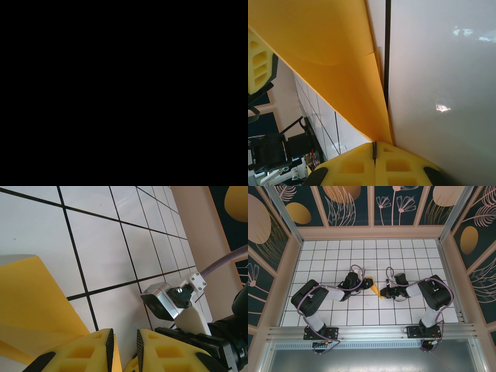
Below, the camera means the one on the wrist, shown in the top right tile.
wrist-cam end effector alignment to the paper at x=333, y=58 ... left by 2.4 centimeters, then up by 5.2 centimeters
